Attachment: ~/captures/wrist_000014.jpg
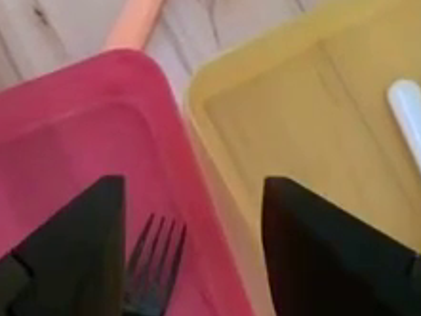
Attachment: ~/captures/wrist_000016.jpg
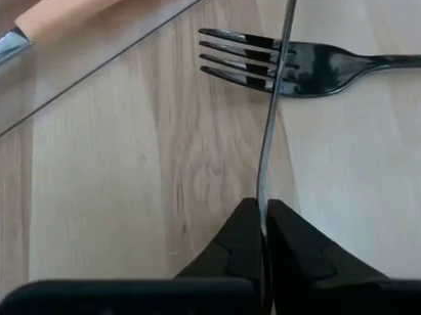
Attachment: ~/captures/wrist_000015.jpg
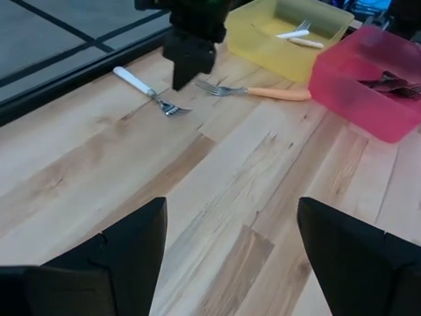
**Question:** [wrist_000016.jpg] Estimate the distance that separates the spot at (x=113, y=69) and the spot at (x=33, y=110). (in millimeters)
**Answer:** approximately 31 mm

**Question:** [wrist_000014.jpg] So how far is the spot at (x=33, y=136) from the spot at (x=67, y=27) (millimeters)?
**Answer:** approximately 60 mm

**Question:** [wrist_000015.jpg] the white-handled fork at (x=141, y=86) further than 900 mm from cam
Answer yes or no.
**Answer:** no

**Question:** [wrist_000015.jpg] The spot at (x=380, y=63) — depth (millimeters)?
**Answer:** approximately 623 mm

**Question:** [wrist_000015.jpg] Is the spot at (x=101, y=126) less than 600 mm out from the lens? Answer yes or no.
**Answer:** yes

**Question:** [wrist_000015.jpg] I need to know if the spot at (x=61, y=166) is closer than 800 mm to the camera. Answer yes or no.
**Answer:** yes

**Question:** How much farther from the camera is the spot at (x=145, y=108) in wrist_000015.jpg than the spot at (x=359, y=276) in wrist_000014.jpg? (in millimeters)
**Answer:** 348 mm

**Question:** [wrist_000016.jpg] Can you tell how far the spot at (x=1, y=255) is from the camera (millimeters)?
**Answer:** approximately 107 mm

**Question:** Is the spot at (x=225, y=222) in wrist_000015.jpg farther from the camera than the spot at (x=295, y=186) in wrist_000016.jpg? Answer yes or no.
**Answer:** yes

